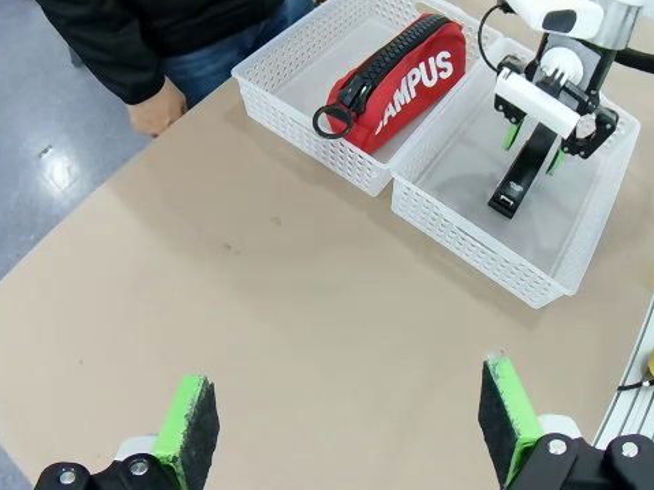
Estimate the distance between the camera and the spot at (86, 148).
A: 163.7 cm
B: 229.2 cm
A
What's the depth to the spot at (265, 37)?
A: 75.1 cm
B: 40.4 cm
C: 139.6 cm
A
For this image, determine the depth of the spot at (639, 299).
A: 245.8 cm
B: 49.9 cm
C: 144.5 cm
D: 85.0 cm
B
